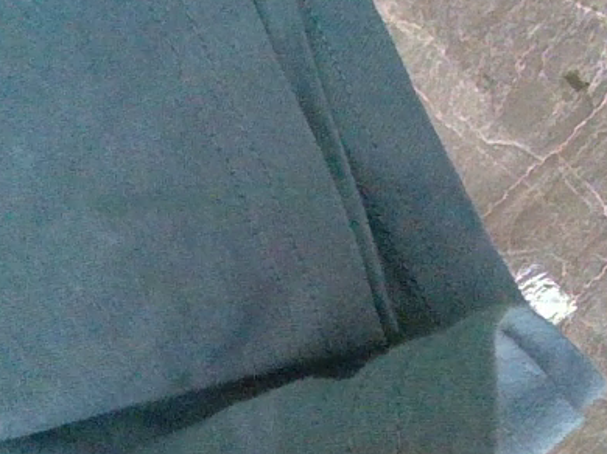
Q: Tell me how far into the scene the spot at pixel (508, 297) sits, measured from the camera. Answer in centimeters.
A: 12.9cm
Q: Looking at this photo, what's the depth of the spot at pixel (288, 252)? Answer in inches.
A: 5.1in
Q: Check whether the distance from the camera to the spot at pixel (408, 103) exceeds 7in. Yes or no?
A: No
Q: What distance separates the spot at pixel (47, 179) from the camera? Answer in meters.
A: 0.127m
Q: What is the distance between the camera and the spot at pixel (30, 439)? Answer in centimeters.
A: 13.8cm
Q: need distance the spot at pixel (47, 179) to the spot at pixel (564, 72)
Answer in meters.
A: 0.110m
